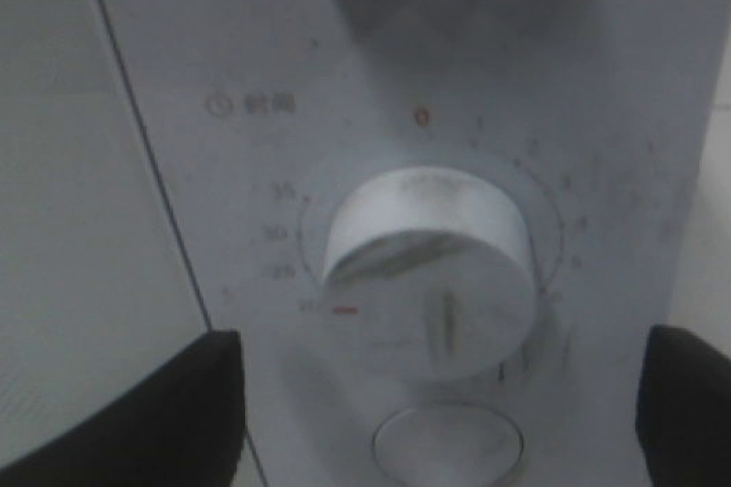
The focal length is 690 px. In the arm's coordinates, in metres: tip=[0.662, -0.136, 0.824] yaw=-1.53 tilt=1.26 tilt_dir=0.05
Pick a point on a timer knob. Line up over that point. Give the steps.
Timer knob: pixel (425, 274)
Going straight down, the gripper lands at: (441, 378)
Gap right in the image ~ -0.002 m
Gap up in the image ~ 0.004 m
Image right, in the arm's axes = (cos(yaw), sin(yaw)) = (cos(-1.53), sin(-1.53)) = (0.041, -0.999)
Image up, in the arm's axes = (-sin(yaw), cos(yaw)) = (0.999, 0.041)
Move = gap right * image right + gap up * image up = -0.002 * (0.041, -0.999) + 0.004 * (0.999, 0.041) = (0.004, 0.002) m
Target = tip + move = (0.662, -0.136) + (0.004, 0.002) = (0.666, -0.134) m
Length of the move = sqrt(0.004**2 + 0.002**2) = 0.004 m
Already lined up (within 0.02 m)? 0.004 < 0.02, so yes
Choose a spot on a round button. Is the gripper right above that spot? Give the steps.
Round button: pixel (449, 446)
Going straight down, the gripper lands at: (441, 378)
Gap right in the image ~ 0.002 m
Gap up in the image ~ 0.017 m, ignoring height (the point only appears below the landing spot because of the viewpoint)
Image right, in the arm's axes = (cos(yaw), sin(yaw)) = (cos(-1.53), sin(-1.53)) = (0.041, -0.999)
Image up, in the arm's axes = (-sin(yaw), cos(yaw)) = (0.999, 0.041)
Move = gap right * image right + gap up * image up = 0.002 * (0.041, -0.999) + 0.017 * (0.999, 0.041) = (0.017, -0.001) m
Target = tip + move = (0.662, -0.136) + (0.017, -0.001) = (0.679, -0.137) m
Length of the move = sqrt(0.017**2 + (-0.001)**2) = 0.017 m
Lined up (within 0.02 m)? 0.017 < 0.02, so yes
